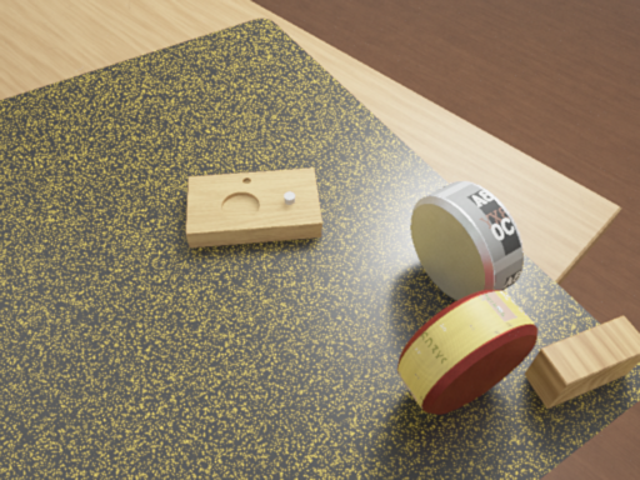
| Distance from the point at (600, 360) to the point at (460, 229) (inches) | 4.7in |
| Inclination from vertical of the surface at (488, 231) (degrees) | 62° |
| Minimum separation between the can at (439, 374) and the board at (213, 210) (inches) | 5.3in |
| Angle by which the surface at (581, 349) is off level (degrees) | 0° |
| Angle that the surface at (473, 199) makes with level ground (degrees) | 6° |
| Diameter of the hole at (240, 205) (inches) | 1.2in |
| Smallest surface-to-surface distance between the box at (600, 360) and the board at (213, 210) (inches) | 7.2in |
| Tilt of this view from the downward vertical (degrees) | 39° |
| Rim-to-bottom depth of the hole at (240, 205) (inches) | 0.2in |
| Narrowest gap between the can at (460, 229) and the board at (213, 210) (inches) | 2.7in |
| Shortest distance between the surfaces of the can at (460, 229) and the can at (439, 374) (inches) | 0.4in |
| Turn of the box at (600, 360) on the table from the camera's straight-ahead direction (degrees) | 67° |
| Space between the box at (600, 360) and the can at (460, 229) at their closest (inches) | 1.8in |
